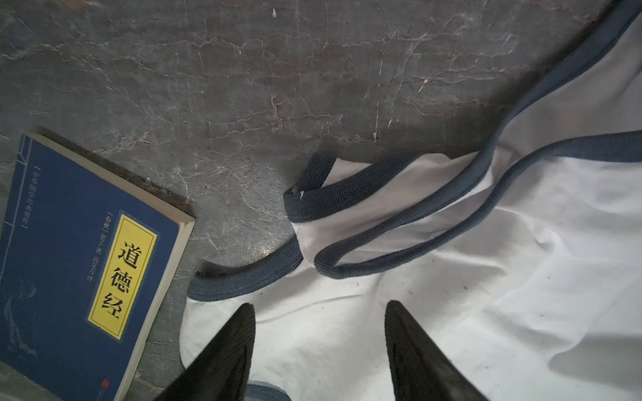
Input: In a mirrored, selfie-style preview of this shot, which way from the navy-edged straps at x=383, y=228 is the yellow label at x=119, y=279: right or left?
Output: right
Input: If every pixel's x were replaced by width minus x, which side would the yellow label at x=119, y=279 land on, left or right?
Output: right
